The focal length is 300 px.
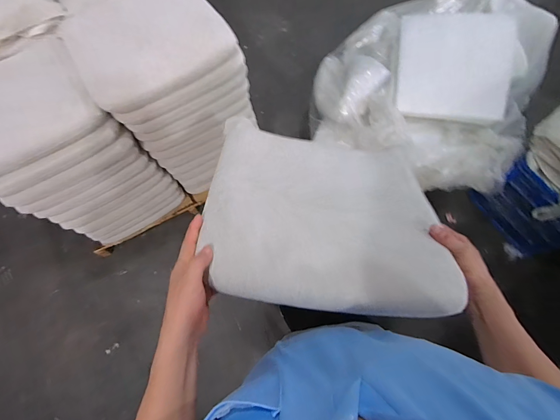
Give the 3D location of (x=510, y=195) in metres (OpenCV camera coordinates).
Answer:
(1.052, -0.066, 1.372)

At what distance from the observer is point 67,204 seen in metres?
1.076

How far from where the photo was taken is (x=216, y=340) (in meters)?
1.344

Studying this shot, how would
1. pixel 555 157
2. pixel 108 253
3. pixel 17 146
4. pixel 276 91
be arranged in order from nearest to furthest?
pixel 17 146 < pixel 555 157 < pixel 108 253 < pixel 276 91

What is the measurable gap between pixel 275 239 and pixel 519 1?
74.94 inches

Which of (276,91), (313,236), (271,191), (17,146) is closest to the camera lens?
(313,236)

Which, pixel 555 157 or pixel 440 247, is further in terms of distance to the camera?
pixel 555 157

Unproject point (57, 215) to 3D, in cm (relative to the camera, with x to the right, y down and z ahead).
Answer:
(-83.2, 1.9, 108.7)

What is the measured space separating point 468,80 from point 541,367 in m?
1.506

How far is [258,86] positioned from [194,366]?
1812 millimetres

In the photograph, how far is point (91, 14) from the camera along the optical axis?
35.80 inches

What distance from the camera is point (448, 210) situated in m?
1.638

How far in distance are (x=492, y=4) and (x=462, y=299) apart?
65.87 inches

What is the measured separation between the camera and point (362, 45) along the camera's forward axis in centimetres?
160.0

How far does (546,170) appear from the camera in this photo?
4.135 feet

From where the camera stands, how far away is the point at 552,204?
1239mm

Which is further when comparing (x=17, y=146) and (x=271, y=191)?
(x=17, y=146)

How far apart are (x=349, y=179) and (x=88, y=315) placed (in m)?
1.460

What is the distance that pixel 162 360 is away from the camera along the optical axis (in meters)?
0.371

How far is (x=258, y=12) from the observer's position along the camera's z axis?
2018mm

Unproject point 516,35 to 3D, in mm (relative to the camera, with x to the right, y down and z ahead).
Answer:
(1123, -831, 1419)

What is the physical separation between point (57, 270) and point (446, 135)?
6.808ft

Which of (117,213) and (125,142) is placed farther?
(117,213)
